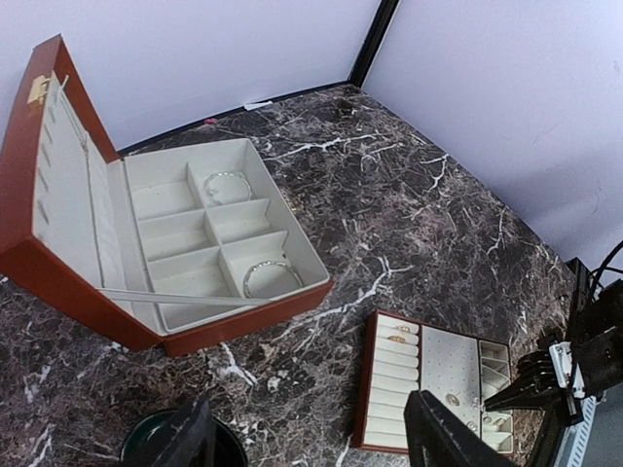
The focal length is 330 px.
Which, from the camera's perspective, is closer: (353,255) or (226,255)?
(226,255)

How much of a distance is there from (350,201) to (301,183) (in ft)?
0.26

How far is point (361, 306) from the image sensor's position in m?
0.39

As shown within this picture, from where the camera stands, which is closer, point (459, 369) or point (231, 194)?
point (459, 369)

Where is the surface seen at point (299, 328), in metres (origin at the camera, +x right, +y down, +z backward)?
(-0.004, 0.101, -0.353)

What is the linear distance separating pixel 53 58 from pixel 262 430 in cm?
36.4

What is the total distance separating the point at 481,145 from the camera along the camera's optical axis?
0.69 m

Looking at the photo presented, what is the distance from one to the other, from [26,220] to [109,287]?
12.5 centimetres

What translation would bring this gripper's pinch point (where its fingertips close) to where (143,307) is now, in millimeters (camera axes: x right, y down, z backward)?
(-138, 8, -165)

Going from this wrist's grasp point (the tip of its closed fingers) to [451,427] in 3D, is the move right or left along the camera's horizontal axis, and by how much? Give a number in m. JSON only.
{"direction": "right", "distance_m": 0.034}

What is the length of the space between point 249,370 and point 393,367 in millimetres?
151

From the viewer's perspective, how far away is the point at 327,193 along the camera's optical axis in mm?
495

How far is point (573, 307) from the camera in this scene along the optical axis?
1.655 ft

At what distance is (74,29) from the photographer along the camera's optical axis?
0.891 ft

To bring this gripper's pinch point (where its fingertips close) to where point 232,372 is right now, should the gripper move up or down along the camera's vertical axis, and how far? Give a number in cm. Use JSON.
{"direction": "down", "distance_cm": 8.0}

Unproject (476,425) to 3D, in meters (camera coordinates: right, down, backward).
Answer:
(0.195, 0.215, -0.300)

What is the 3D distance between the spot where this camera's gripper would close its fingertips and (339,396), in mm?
252

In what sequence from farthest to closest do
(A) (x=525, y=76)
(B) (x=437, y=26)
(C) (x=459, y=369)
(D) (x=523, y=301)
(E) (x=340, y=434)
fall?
(B) (x=437, y=26), (A) (x=525, y=76), (D) (x=523, y=301), (C) (x=459, y=369), (E) (x=340, y=434)

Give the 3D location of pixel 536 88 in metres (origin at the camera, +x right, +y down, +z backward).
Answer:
(0.491, -0.308, -0.536)

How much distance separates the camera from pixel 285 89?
670 mm

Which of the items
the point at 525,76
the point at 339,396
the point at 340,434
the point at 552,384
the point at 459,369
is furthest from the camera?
the point at 525,76

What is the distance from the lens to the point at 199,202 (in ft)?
1.28

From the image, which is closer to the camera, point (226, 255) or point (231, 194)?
point (226, 255)

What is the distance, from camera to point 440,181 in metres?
0.61

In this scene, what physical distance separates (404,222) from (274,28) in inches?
15.85

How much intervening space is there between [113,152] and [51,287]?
0.26 meters

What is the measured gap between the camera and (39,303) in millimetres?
277
